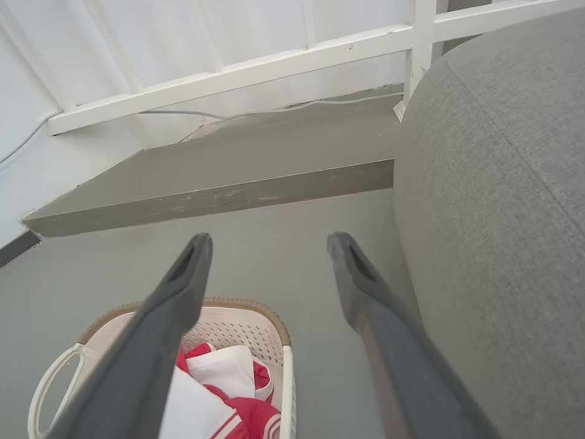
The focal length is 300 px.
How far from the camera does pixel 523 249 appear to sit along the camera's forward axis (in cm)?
16.8

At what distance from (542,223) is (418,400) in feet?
0.499

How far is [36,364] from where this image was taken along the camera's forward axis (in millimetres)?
495

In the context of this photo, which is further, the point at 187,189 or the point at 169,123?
the point at 169,123

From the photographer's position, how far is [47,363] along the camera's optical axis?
0.494 m

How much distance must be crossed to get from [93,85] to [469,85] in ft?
2.687

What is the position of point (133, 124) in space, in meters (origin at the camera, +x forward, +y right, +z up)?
(0.809, -0.453, 0.274)

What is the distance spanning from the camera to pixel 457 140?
24.4 cm

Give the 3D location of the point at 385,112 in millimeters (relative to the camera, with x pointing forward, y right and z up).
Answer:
(704, 216, 248)

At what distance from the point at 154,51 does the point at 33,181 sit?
470 mm

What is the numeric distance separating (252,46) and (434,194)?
2.338 feet

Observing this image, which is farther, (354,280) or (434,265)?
(434,265)

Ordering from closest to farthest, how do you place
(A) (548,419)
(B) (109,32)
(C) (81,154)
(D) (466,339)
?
(A) (548,419)
(D) (466,339)
(B) (109,32)
(C) (81,154)

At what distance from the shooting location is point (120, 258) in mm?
643

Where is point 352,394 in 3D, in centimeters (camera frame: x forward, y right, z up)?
(38.5, 7.7, -22.2)

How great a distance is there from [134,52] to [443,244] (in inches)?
34.23

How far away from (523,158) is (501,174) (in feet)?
0.045

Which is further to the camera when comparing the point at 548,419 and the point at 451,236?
the point at 451,236

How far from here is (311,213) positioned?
0.625 metres

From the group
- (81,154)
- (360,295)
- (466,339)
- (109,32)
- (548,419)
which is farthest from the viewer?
(81,154)

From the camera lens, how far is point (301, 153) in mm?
660

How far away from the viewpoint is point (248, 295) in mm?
517

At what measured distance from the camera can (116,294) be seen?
0.577 meters
